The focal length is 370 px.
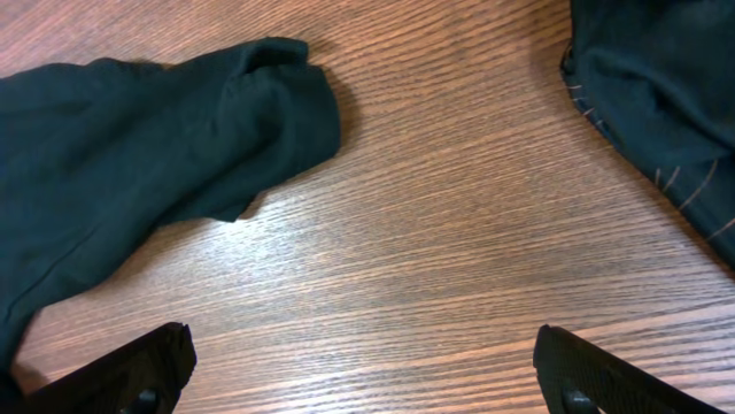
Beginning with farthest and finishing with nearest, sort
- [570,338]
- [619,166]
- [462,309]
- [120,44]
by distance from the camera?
[120,44], [462,309], [619,166], [570,338]

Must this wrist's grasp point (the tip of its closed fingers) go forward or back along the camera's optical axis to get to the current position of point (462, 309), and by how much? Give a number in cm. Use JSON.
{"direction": "forward", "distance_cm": 8.1}

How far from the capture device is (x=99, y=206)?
0.231m

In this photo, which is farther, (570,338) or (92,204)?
(92,204)

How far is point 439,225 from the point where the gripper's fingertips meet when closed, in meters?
0.092

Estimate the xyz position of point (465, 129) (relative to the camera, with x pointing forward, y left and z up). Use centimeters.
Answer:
(16.9, -4.6, 3.4)

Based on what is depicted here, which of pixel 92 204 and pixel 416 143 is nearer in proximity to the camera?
pixel 416 143

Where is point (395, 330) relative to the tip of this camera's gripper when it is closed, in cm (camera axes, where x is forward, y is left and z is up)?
(9.1, -1.6, -2.8)

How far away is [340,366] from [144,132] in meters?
0.173

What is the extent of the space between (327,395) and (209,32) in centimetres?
20.8

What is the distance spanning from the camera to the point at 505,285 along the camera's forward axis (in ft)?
0.554

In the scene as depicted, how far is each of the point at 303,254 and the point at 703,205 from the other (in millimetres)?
169

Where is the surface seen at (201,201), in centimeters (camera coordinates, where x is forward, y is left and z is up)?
(20.9, 9.2, 0.2)

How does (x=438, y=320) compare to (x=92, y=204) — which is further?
(x=92, y=204)

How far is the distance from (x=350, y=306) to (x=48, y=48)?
255mm

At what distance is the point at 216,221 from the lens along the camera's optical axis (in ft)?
0.697

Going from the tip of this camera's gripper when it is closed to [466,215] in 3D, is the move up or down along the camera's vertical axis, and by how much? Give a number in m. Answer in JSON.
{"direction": "up", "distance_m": 0.030}

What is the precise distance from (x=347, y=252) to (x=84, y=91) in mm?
194

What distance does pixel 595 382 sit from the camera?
7.2 cm

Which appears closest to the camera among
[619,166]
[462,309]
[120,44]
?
[619,166]

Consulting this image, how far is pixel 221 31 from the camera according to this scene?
0.661 ft

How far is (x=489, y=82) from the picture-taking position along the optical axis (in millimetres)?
164

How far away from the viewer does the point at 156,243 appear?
0.227 m

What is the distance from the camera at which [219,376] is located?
0.221 meters

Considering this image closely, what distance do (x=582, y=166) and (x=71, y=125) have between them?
0.283m

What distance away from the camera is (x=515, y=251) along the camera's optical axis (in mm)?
166

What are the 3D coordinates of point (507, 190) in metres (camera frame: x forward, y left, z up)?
(0.165, -0.063, 0.007)
